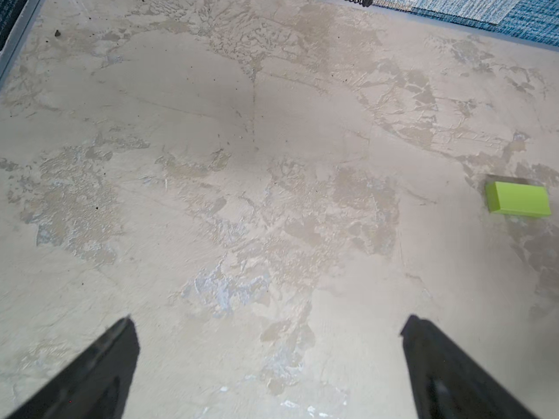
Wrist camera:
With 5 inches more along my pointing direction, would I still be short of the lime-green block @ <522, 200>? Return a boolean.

true

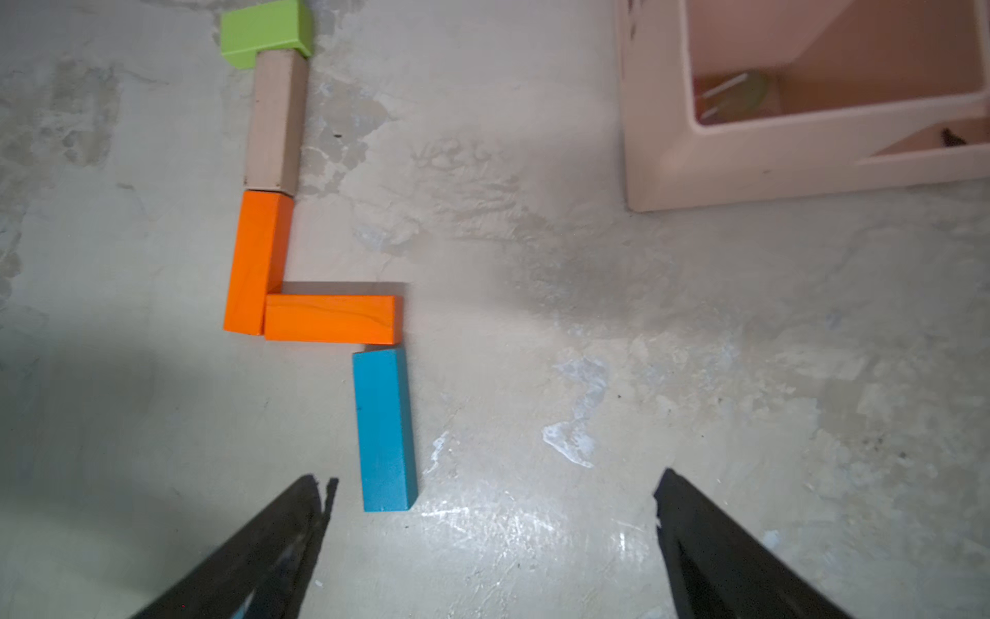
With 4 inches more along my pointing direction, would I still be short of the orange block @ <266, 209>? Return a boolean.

true

